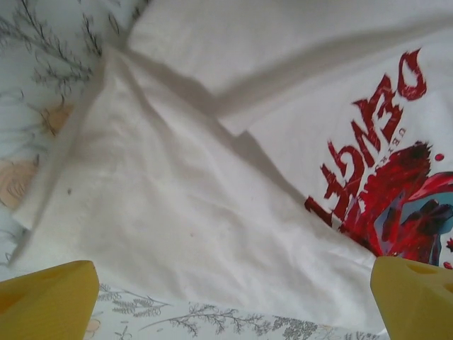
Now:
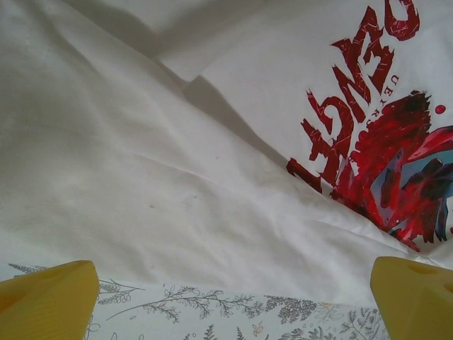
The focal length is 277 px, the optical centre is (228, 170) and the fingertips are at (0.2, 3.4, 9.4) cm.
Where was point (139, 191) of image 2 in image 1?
[184, 223]
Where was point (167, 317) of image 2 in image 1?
[188, 331]
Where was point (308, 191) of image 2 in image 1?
[321, 227]
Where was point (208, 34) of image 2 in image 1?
[256, 98]
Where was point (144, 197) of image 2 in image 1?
[188, 228]
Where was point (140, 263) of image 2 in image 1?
[176, 283]
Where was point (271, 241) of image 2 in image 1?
[286, 268]
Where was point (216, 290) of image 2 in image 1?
[232, 309]
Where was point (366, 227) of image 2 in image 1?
[368, 258]
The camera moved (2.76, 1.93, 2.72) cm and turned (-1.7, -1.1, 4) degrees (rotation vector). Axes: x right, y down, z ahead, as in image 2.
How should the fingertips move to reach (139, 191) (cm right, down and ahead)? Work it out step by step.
In image 1: (184, 223)
Lens distortion: small
With the camera's turn undone = (184, 223) rotated by (1.7, 1.1, -4) degrees = (193, 217)
Shift in x = 193 - 139 = 54 px
Pixels from centre = 193 - 228 = -35 px
Depth = (focal length × move right - pixels from centre × move ahead) / shift = (277 × 2.76 - (-35) × 2.72) / 54 = (764.52 - (-95.2)) / 54 = 859.72 / 54 = 15.9 cm
Right of the camera = (x - centre x) × depth / focal length = (139 - 228) × 15.9 / 277 = -5.1 cm
Down from the camera = (y - centre y) × depth / focal length = (191 - 170) × 15.9 / 277 = 1.2 cm
Offset = (right, down, depth) - fingertips = (-5.1, 1.2, 15.9) - (0.2, 3.4, 9.4) = (-5.3, -2.2, 6.5) cm
Between the fingers? no
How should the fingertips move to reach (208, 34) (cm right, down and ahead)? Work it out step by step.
In image 1: (256, 98)
Lens distortion: small
With the camera's turn undone = (256, 98) rotated by (1.7, 1.1, -4) degrees = (256, 87)
Shift in y = 87 - 34 = 53 px
Pixels from centre = 87 - 170 = -83 px
Depth = (focal length × move down - pixels from centre × move ahead) / shift = (277 × 1.93 - (-83) × 2.72) / 53 = (534.61 - (-225.76)) / 53 = 760.37 / 53 = 14.3 cm
Right of the camera = (x - centre x) × depth / focal length = (208 - 228) × 14.3 / 277 = -1.0 cm
Down from the camera = (y - centre y) × depth / focal length = (34 - 170) × 14.3 / 277 = -7.0 cm
Offset = (right, down, depth) - fingertips = (-1.0, -7.0, 14.3) - (0.2, 3.4, 9.4) = (-1.2, -10.4, 4.9) cm
Between the fingers? no
